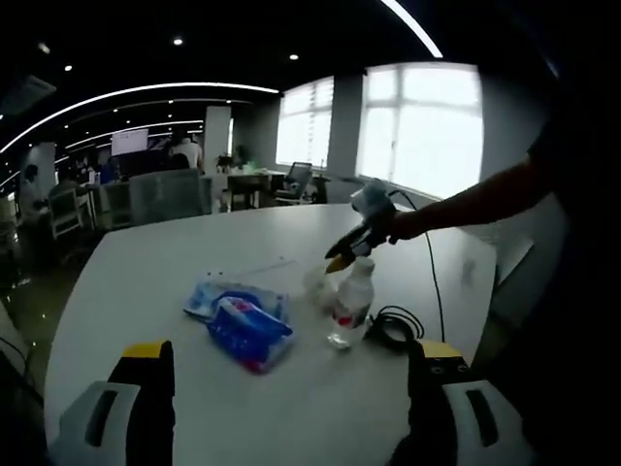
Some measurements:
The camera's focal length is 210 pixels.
Q: What's the distance from my viewpoint to the spot at pixel (151, 204)? A rough figure will do.
A: 3ft
Q: closer to camera: the spot at pixel (288, 157) or the spot at pixel (293, 314)?
A: the spot at pixel (293, 314)
Q: Need to know the nearer one: the spot at pixel (303, 129) or the spot at pixel (371, 117).
A: the spot at pixel (371, 117)
Q: Estimate the camera's range to the spot at pixel (380, 257). A rough figure will do.
A: 2ft
Q: How far away from the viewer does the spot at pixel (415, 185) sit? A rough figure will do.
A: 7ft
Q: Distance between the spot at pixel (293, 314) and the spot at pixel (371, 117) please
A rough figure will do.
A: 9ft
Q: Find the distance between the spot at pixel (151, 204) and the spot at pixel (303, 129). A rough figure will do.
A: 11ft
